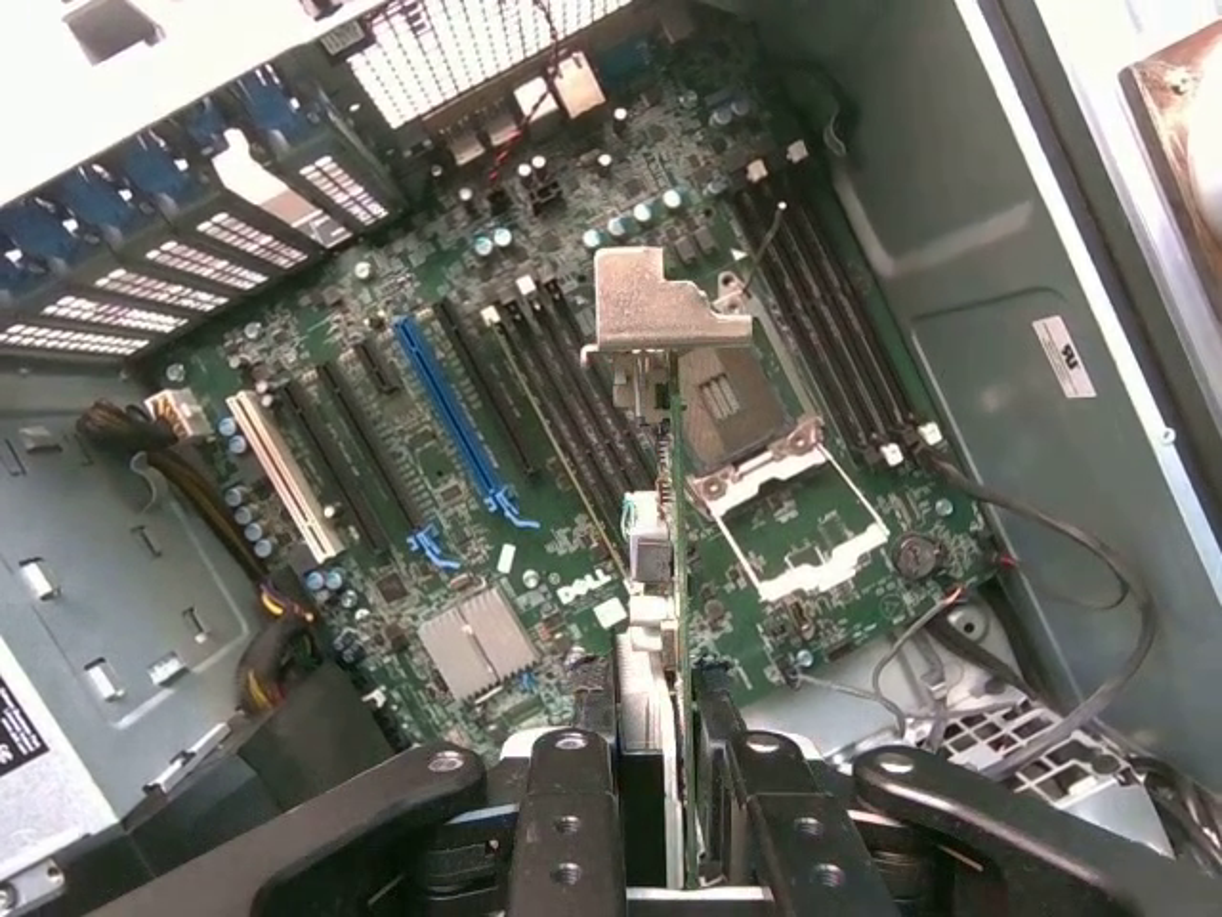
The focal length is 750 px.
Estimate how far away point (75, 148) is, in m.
0.197
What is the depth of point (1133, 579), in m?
0.274
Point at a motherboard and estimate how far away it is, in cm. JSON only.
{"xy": [422, 453], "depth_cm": 35.6}
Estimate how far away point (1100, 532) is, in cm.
28.3
